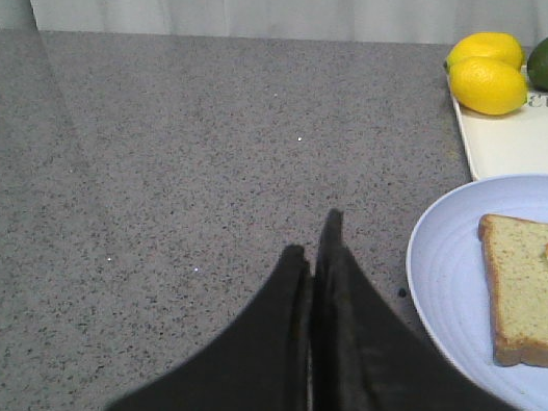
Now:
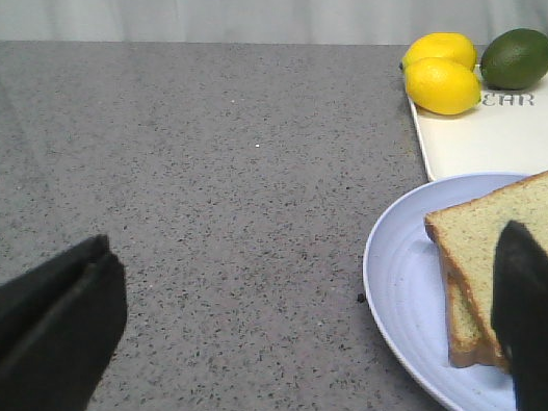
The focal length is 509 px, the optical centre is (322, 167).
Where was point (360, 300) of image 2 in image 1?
[401, 294]
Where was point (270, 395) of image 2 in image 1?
hidden
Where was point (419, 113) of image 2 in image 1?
[463, 113]
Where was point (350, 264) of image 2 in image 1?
[392, 259]
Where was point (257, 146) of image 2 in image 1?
[299, 139]
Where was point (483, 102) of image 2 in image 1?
[528, 103]
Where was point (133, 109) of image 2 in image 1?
[179, 100]
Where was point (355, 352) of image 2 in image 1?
hidden
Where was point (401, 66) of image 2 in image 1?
[446, 64]
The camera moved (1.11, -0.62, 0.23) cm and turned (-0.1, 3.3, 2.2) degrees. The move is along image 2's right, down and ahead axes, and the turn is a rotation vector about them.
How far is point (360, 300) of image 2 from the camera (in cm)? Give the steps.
In image 1: (401, 294)
Lens distortion: small
Without the rotation = (401, 294) rotated by (0.1, -3.3, -2.2) degrees = (376, 290)
Disparity in x = 376 - 360 = 16 px
Pixels from centre = 376 - 322 = 54 px
Depth = (focal length * move right - pixels from centre * move ahead) / disparity = (509 * 1.11 - 54 * 0.23) / 16 = (564.99 - 12.42) / 16 = 552.57 / 16 = 34.5 cm
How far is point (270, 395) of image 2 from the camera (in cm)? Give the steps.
In image 1: hidden, so can't triangulate
Estimated depth: about 28.2 cm
